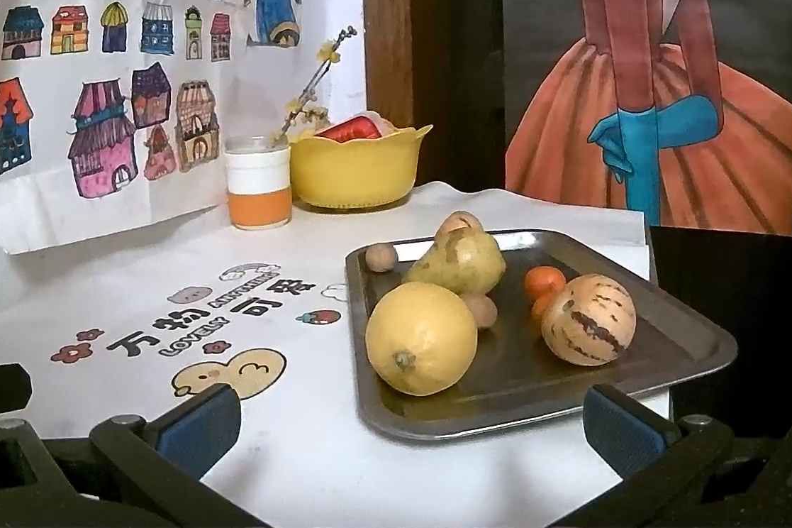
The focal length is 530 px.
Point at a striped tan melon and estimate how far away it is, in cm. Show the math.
Pixel: (590, 320)
Edges: (547, 346), (630, 297)
Size in pixels = √((630 - 547)² + (346 - 297)²) = 96 px
True size ≈ 5.0 cm
Distance from the camera = focal length × true size / size in pixels = 530 × 5.0 / 96 = 27.6 cm
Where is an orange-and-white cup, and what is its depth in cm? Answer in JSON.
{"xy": [259, 191], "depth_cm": 60.3}
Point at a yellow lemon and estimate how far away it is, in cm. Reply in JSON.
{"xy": [422, 338], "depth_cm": 24.0}
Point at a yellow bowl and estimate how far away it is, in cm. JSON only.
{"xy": [360, 169], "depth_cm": 64.4}
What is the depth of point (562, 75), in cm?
90.9
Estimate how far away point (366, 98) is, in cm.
82.6
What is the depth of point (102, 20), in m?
0.409
